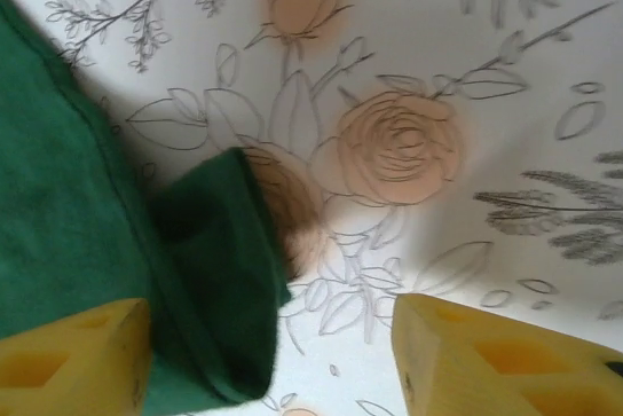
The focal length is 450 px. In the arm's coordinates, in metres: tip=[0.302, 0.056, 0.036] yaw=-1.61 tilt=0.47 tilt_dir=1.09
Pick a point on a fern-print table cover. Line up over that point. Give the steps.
Fern-print table cover: pixel (407, 38)
Where the gripper would land: (309, 265)
Gap right in the image ≈ 0.021 m
Gap up in the image ≈ 0.056 m
Image right, in the arm's axes = (cos(yaw), sin(yaw)) = (cos(-1.61), sin(-1.61)) = (-0.039, -0.999)
Image up, in the arm's axes = (-sin(yaw), cos(yaw)) = (0.999, -0.039)
Move = gap right × image right + gap up × image up = 0.021 × (-0.039, -0.999) + 0.056 × (0.999, -0.039) = (0.055, -0.023) m
Target = tip + move = (0.302, 0.056) + (0.055, -0.023) = (0.357, 0.033) m
Length of the move = √(0.055² + (-0.023)²) = 0.060 m
Lined up to begin with (within 0.02 m)? 0.060 ≥ 0.02, so no
